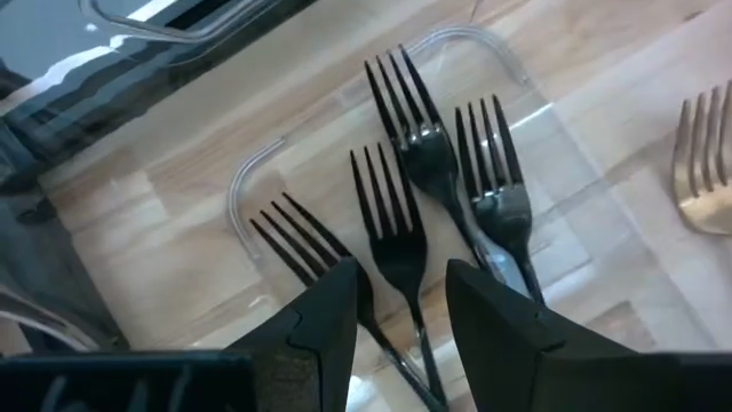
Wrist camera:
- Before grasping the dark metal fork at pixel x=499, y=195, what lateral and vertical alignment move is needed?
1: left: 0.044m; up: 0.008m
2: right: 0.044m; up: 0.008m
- 2
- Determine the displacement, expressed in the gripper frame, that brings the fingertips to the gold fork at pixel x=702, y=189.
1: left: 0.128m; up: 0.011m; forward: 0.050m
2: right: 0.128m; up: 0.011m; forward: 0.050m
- 2
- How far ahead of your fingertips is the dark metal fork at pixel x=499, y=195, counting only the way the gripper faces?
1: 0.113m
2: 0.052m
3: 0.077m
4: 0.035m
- 2
